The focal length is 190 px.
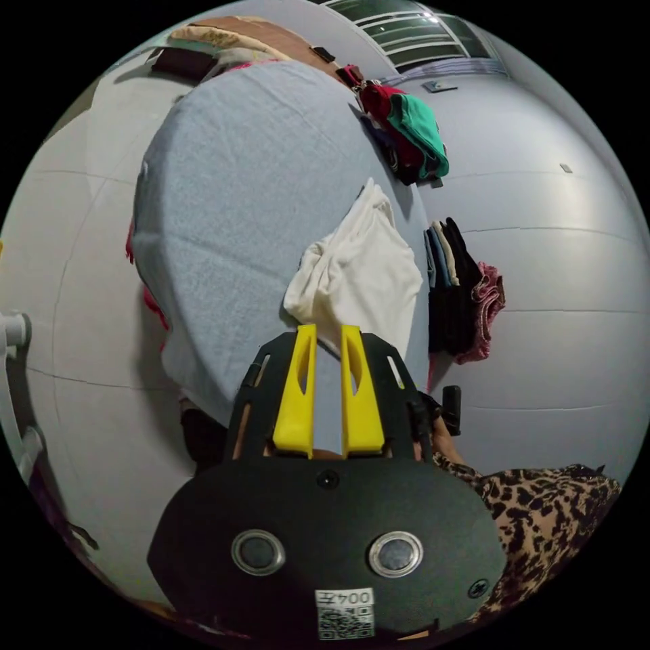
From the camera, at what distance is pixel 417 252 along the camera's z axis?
614 mm

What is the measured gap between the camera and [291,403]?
0.073 metres

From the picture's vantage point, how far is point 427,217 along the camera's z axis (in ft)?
3.736

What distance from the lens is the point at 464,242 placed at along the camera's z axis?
66.7 centimetres

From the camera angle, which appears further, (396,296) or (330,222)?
(396,296)

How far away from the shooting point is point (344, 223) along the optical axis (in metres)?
0.220

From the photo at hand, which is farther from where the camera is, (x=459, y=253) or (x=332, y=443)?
(x=459, y=253)

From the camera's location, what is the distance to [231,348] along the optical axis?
128 mm

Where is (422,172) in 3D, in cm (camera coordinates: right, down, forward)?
(29.4, -49.0, 42.1)

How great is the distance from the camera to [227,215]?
12.0 cm

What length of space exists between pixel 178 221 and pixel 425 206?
1601 millimetres

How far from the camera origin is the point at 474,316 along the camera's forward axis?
64.3 centimetres

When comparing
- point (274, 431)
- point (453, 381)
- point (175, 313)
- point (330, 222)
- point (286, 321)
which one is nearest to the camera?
point (274, 431)

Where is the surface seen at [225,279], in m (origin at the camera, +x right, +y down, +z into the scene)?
(-0.073, -0.038, 0.124)

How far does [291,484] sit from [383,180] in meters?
0.581

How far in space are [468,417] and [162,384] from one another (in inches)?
58.09

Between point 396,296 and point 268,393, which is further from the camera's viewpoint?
point 396,296

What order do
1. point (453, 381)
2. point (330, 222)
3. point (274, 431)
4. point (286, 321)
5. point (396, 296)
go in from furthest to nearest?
point (453, 381)
point (396, 296)
point (330, 222)
point (286, 321)
point (274, 431)

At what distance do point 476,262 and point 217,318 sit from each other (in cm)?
133.3

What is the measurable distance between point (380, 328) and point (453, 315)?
1.892 feet

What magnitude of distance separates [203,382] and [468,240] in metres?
1.431

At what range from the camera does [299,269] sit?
17.2cm

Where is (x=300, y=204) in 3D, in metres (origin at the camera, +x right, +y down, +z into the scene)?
(-0.029, -0.137, 0.178)
